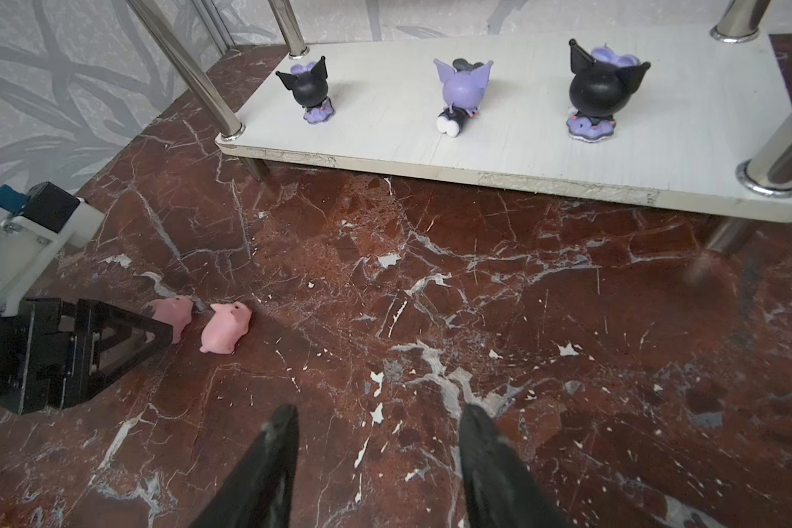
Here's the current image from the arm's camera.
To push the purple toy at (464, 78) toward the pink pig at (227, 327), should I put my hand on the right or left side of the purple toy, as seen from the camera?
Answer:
Right.
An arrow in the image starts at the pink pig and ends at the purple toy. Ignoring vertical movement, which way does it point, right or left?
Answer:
Right.
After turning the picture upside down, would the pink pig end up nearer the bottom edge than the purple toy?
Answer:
No.
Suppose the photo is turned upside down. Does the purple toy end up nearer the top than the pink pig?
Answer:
No.
